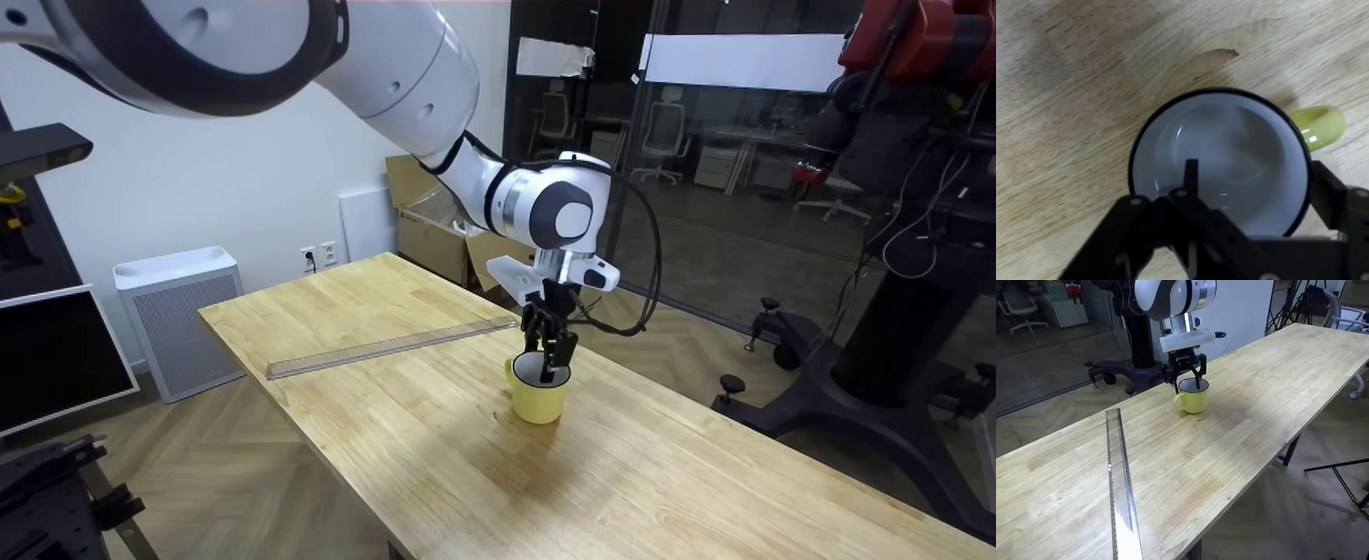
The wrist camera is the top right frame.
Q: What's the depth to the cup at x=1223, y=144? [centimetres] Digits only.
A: 21.5
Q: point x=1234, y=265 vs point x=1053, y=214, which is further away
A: point x=1053, y=214
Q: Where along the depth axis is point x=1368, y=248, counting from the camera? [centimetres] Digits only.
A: 7.9
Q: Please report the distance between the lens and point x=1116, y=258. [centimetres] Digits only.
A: 8.8
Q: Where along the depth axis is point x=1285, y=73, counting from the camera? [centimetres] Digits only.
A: 21.4
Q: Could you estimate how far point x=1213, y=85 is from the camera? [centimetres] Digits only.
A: 22.3
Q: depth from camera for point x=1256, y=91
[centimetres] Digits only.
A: 21.9
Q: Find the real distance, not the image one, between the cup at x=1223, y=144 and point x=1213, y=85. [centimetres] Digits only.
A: 4.7
